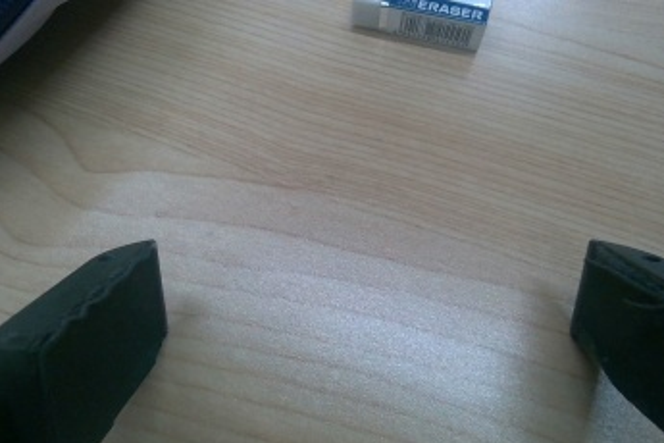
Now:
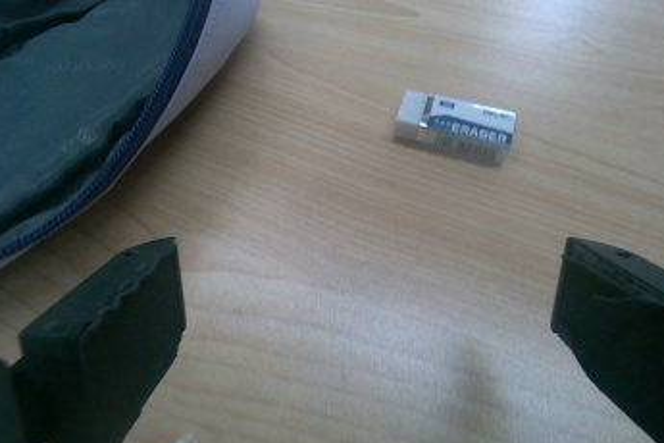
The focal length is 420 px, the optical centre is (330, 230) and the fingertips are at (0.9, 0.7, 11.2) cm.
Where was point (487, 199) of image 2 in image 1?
[461, 86]
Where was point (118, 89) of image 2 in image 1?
out of view
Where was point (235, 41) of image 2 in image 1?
out of view
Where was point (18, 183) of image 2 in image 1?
out of view
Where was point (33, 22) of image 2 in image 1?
out of view
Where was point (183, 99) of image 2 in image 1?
out of view
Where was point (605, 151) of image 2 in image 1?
[594, 35]
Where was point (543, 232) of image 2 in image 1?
[526, 119]
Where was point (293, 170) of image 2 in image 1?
[234, 62]
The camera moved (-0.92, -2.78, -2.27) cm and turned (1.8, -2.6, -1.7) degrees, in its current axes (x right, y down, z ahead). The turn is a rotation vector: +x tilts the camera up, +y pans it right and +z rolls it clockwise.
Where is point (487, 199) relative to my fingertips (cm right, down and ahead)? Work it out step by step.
Match in image 1: (461, 86)
Lens distortion: small
Corrected for the turn = (461, 86) rotated by (-1.8, 2.6, 1.7) degrees = (485, 103)
Disparity in y = 103 − 199 = -96 px
Pixels from centre = 103 − 230 = -127 px
Depth = (focal length × move down − pixels from centre × move ahead) / disparity = (420 × (-2.78) − (-127) × (-2.27)) / (-96) = (-1167.6 − 288.29) / (-96) = -1455.89 / (-96) = 15.2 cm
Right of the camera = (x − centre x) × depth / focal length = (487 − 330) × 15.2 / 420 = 5.7 cm
Down from the camera = (y − centre y) × depth / focal length = (199 − 230) × 15.2 / 420 = -1.1 cm
Offset = (right, down, depth) − fingertips = (5.7, -1.1, 15.2) − (0.9, 0.7, 11.2) = (4.8, -1.8, 4.0) cm
Between the fingers? no
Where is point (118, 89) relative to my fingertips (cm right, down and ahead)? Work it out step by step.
Match in image 1: out of view, so can't triangulate
Depth by eye ≈ 16.6 cm
Right of the camera = (x − centre x) × depth / focal length = (118 − 330) × 16.6 / 420 = -8.4 cm
Down from the camera = (y − centre y) × depth / focal length = (89 − 230) × 16.6 / 420 = -5.6 cm
Offset = (right, down, depth) − fingertips = (-8.4, -5.6, 16.6) − (0.9, 0.7, 11.2) = (-9.3, -6.3, 5.4) cm
Between the fingers? no
